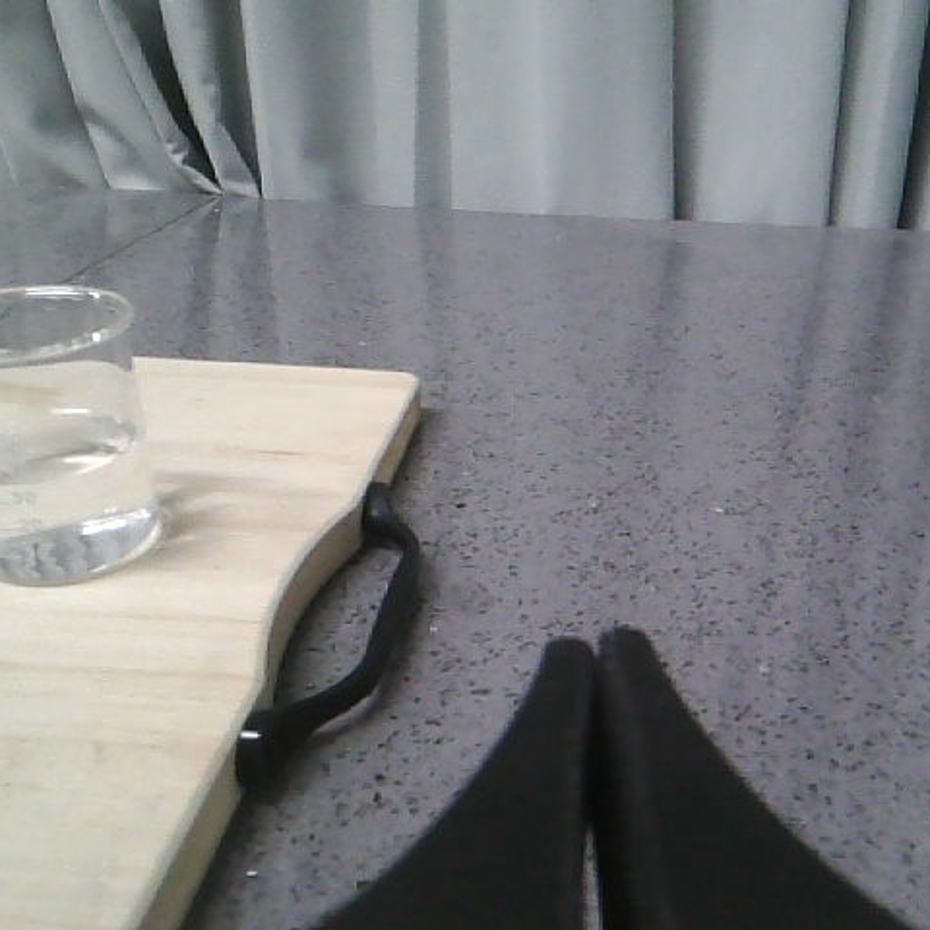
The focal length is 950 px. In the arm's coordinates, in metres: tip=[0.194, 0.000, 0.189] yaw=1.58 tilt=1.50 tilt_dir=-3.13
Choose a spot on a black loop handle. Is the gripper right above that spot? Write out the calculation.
Black loop handle: pixel (274, 735)
Going straight down, the gripper lands: below the picture
Offset right in the picture ~ -0.069 m
Offset up in the picture ~ 0.062 m
Picture right, in the arm's axes = (cos(yaw), sin(yaw)) = (cos(1.58), sin(1.58)) = (-0.009, 1.000)
Picture up, in the arm's axes = (-sin(yaw), cos(yaw)) = (-1.000, -0.009)
Move = offset right * picture right + offset up * picture up = -0.069 * (-0.009, 1.000) + 0.062 * (-1.000, -0.009) = (-0.061, -0.070) m
Goal = tip + move = (0.194, 0.000) + (-0.061, -0.070) = (0.133, -0.070) m
Distance to move = sqrt((-0.061)**2 + (-0.070)**2) = 0.093 m
Lined up (within 0.02 m)? 0.093 >= 0.02, so no
